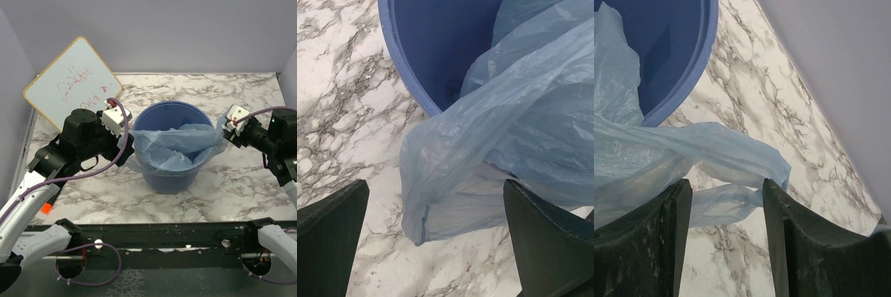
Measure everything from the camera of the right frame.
the point at [599, 233] vs the bin located at [679, 43] farther - the bin located at [679, 43]
the point at [825, 30] vs the point at [648, 244] closest - the point at [648, 244]
the bin located at [679, 43]–the point at [817, 175] distance - 47 cm
the point at [709, 158] ↔ the point at [844, 223] distance - 54 cm
depth of the point at [817, 175] - 59 cm
